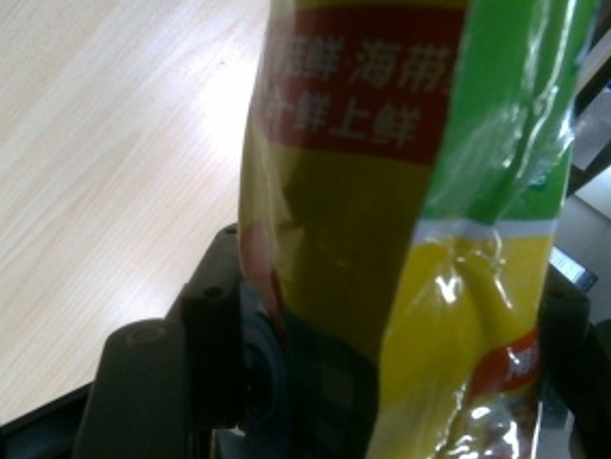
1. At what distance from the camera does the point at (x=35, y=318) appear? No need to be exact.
I'd estimate 13 inches.
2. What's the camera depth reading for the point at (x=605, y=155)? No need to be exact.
The depth is 101 inches.
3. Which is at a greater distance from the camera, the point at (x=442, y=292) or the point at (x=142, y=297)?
The point at (x=142, y=297), I'd say.
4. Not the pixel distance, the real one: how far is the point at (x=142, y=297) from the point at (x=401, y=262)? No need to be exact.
My estimate is 17 inches.
